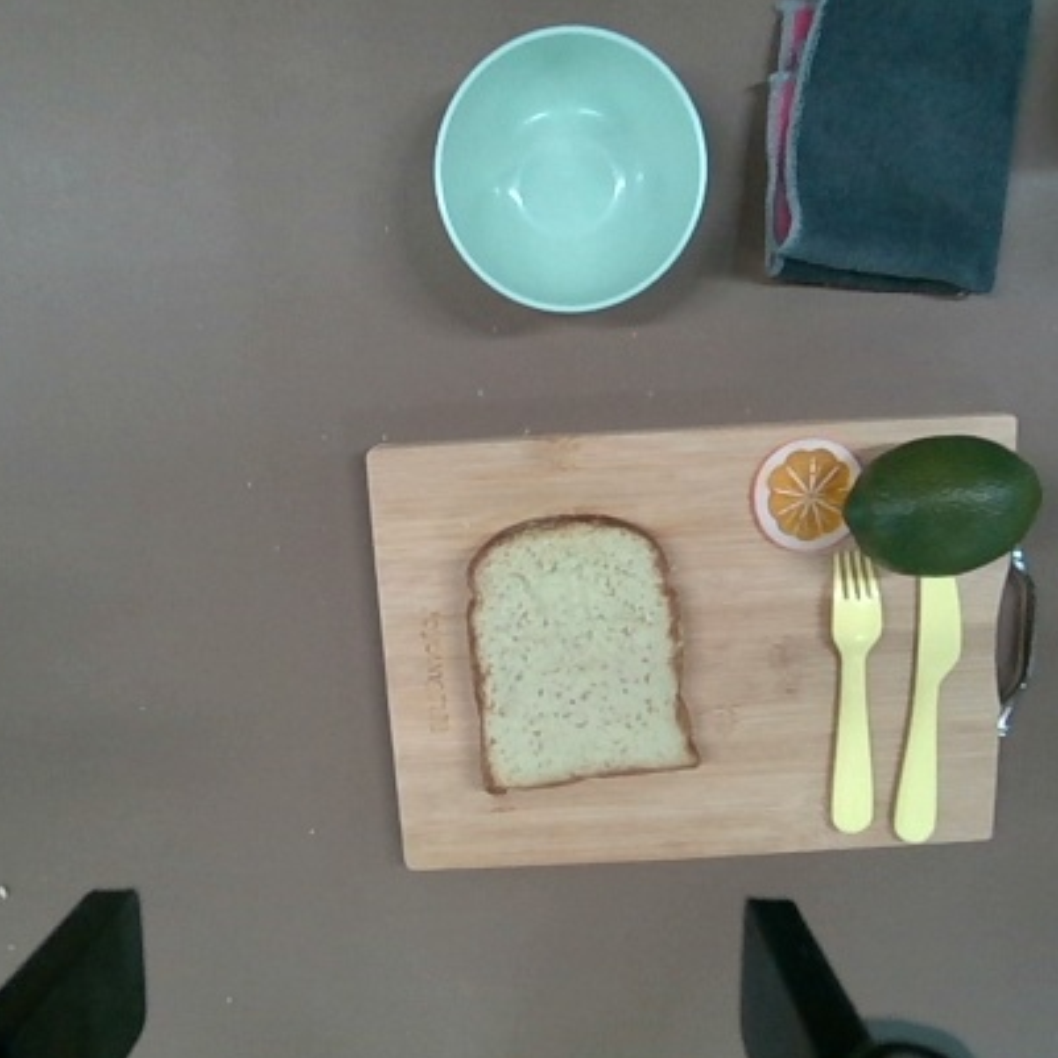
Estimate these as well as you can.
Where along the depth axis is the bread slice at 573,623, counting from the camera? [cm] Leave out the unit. 53.6
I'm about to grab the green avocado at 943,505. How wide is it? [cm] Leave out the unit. 8.4
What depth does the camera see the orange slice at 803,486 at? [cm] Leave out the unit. 51.5
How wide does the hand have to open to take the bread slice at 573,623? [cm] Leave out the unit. 10.8
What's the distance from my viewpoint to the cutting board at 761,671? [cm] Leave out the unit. 54.3
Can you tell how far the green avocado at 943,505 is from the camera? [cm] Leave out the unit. 46.1
